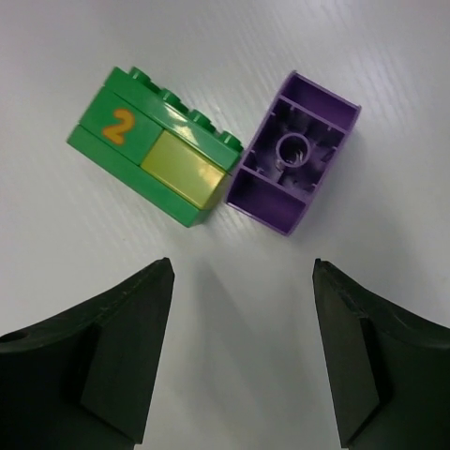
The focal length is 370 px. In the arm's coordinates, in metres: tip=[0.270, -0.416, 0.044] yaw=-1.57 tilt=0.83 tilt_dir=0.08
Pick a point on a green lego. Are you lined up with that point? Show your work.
Green lego: at (156, 102)
Going straight down, the gripper lands at: (251, 259)
Offset right in the picture ≈ -0.035 m
Offset up in the picture ≈ 0.070 m
Picture right, in the arm's axes = (cos(yaw), sin(yaw)) = (cos(-1.57), sin(-1.57)) = (0.001, -1.000)
Picture up, in the arm's axes = (-sin(yaw), cos(yaw)) = (1.000, 0.001)
Move = offset right × picture right + offset up × picture up = -0.035 × (0.001, -1.000) + 0.070 × (1.000, 0.001) = (0.070, 0.035) m
Goal = tip + move = (0.270, -0.416) + (0.070, 0.035) = (0.340, -0.381) m
Length of the move = √(0.070² + 0.035²) = 0.078 m
Lined up (within 0.02 m)? 0.078 ≥ 0.02, so no
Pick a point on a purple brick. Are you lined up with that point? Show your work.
Purple brick: at (307, 124)
Going straight down, the gripper lands at: (251, 259)
Offset right in the picture ≈ 0.027 m
Offset up in the picture ≈ 0.060 m
Picture right, in the arm's axes = (cos(yaw), sin(yaw)) = (cos(-1.57), sin(-1.57)) = (0.001, -1.000)
Picture up, in the arm's axes = (-sin(yaw), cos(yaw)) = (1.000, 0.001)
Move = offset right × picture right + offset up × picture up = 0.027 × (0.001, -1.000) + 0.060 × (1.000, 0.001) = (0.060, -0.027) m
Goal = tip + move = (0.270, -0.416) + (0.060, -0.027) = (0.330, -0.443) m
Length of the move = √(0.060² + (-0.027)²) = 0.066 m
Lined up (within 0.02 m)? 0.066 ≥ 0.02, so no
